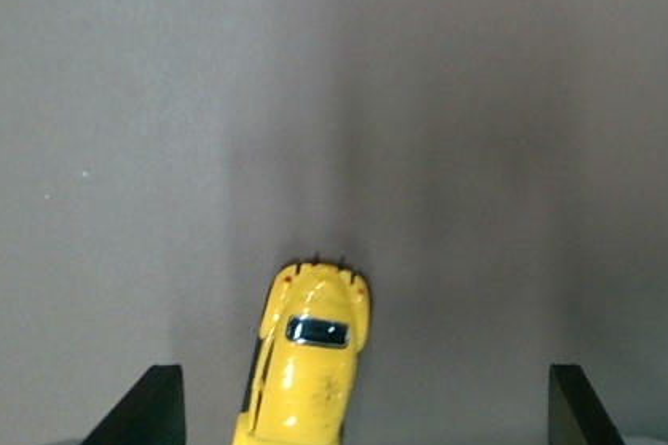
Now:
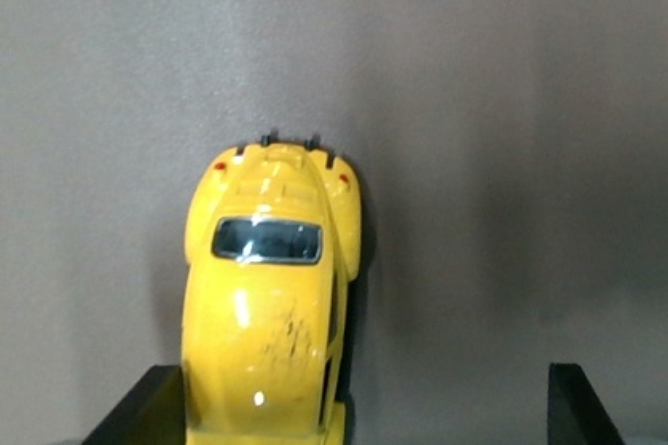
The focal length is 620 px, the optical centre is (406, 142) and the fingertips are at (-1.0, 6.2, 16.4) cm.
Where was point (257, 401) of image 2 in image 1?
[300, 426]
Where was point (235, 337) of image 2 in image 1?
[293, 388]
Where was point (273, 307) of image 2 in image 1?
[318, 371]
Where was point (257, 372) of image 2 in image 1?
[306, 409]
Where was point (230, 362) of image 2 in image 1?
[289, 403]
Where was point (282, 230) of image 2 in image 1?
[326, 325]
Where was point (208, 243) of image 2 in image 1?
[282, 330]
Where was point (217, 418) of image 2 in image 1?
[272, 434]
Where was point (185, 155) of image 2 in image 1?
[260, 262]
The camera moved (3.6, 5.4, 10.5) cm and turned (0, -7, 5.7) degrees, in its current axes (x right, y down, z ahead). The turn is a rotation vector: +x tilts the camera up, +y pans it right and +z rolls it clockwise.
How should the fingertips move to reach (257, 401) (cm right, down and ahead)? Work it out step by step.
Same point in image 1: (300, 426)
Lens distortion: small
With the camera's turn undone = (300, 426) rotated by (0, 7, -5.7) degrees = (405, 428)
Disparity in x = 405 - 257 = 148 px
Pixels from centre = 405 - 406 = -1 px
Depth = (focal length * move right - pixels from centre * move ahead) / disparity = (620 * 3.6 - (-1) * 10.5) / 148 = (2232 - (-10.5)) / 148 = 2242.5 / 148 = 15.2 cm
Right of the camera = (x - centre x) * depth / focal length = (257 - 406) * 15.2 / 620 = -3.7 cm
Down from the camera = (y - centre y) * depth / focal length = (401 - 142) * 15.2 / 620 = 6.3 cm
From the fingertips = (right, down, depth) - fingertips = (-3.7, 6.3, 15.2) - (-1.0, 6.2, 16.4) = (-2.7, 0.1, -1.2) cm
Is that point where the fingertips would close? maybe
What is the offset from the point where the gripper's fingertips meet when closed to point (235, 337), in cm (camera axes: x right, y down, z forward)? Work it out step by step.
Same point in image 1: (293, 388)
Lens distortion: small
With the camera's turn undone = (293, 388) rotated by (0, 7, -5.7) degrees = (394, 391)
Disparity in x = 394 - 235 = 159 px
Pixels from centre = 394 - 406 = -12 px
Depth = (focal length * move right - pixels from centre * move ahead) / disparity = (620 * 3.6 - (-12) * 10.5) / 159 = (2232 - (-126)) / 159 = 2358 / 159 = 14.8 cm
Right of the camera = (x - centre x) * depth / focal length = (235 - 406) * 14.8 / 620 = -4.1 cm
Down from the camera = (y - centre y) * depth / focal length = (337 - 142) * 14.8 / 620 = 4.7 cm
From the fingertips = (right, down, depth) - fingertips = (-4.1, 4.7, 14.8) - (-1.0, 6.2, 16.4) = (-3.1, -1.5, -1.6) cm
Is that point where the fingertips would close? maybe
